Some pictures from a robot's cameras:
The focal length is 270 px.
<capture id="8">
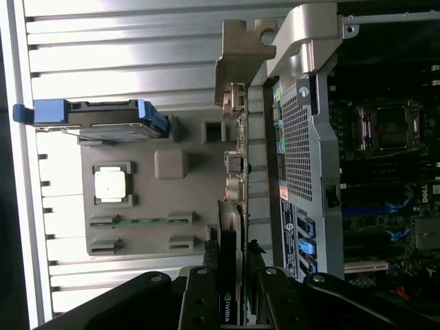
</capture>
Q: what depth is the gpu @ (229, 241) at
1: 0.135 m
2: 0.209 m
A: 1: 0.135 m
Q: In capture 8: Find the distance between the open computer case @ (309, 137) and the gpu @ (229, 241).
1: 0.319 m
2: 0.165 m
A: 2: 0.165 m
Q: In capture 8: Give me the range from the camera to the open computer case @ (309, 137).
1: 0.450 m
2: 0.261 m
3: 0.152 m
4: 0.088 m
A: 2: 0.261 m
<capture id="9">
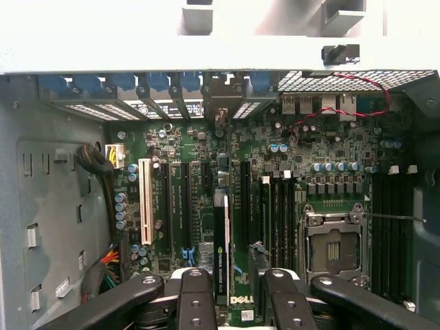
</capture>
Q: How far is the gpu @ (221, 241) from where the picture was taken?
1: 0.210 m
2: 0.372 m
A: 1: 0.210 m
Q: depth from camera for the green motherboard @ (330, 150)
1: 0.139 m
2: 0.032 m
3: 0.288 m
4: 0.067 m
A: 3: 0.288 m
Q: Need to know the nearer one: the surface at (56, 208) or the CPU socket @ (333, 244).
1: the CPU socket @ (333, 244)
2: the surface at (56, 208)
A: 2: the surface at (56, 208)
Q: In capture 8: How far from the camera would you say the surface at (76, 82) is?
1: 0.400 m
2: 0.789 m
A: 1: 0.400 m
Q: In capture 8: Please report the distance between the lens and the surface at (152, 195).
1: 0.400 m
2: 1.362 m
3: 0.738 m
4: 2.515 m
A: 1: 0.400 m
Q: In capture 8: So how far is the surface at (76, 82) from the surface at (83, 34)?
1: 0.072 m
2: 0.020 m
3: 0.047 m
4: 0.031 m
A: 1: 0.072 m
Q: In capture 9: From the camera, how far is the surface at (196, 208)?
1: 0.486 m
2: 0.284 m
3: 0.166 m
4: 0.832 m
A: 2: 0.284 m
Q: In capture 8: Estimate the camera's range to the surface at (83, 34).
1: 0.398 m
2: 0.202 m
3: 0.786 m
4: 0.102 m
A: 1: 0.398 m
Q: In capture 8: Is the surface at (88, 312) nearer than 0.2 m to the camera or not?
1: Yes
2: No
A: 1: Yes
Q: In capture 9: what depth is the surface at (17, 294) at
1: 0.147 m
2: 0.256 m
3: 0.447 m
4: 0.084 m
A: 1: 0.147 m
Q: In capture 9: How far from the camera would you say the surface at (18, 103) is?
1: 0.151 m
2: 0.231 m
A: 1: 0.151 m
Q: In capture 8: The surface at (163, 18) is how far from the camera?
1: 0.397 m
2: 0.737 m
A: 1: 0.397 m
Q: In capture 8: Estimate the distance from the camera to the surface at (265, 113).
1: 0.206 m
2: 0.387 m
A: 2: 0.387 m
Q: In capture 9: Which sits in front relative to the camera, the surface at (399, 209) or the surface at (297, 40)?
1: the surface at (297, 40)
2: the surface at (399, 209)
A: 1: the surface at (297, 40)
